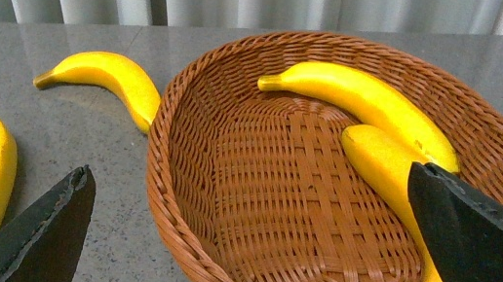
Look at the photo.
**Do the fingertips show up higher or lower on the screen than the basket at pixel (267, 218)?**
higher

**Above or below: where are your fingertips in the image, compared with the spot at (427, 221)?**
above

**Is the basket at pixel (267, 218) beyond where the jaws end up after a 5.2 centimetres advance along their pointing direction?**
yes

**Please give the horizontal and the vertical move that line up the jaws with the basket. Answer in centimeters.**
3.4 centimetres to the right, 15.0 centimetres down

